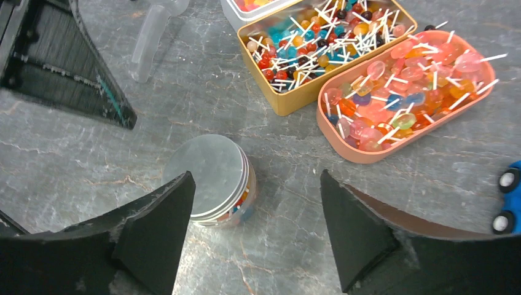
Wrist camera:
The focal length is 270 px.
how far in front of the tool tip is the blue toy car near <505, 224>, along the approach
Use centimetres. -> 2.2 cm.
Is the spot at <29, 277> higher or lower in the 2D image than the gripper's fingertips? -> Lower.
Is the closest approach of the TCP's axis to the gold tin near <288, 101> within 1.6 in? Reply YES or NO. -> NO.
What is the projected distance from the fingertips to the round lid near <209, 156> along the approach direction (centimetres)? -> 7.0 cm.
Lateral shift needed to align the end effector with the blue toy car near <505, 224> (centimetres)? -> Right: 23.8 cm.
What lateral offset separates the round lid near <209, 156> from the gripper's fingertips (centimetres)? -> Left: 4.5 cm.
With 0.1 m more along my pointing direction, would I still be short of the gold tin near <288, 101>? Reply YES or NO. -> YES.
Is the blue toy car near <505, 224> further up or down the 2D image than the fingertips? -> Down.
